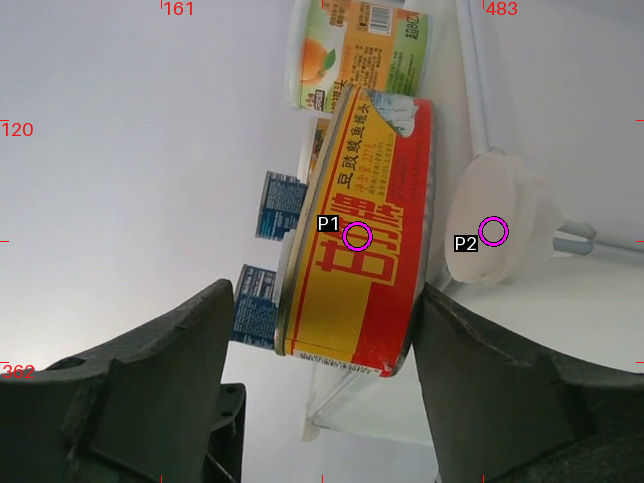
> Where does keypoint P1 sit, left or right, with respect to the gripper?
right
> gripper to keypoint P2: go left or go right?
right
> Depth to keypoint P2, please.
0.097 metres
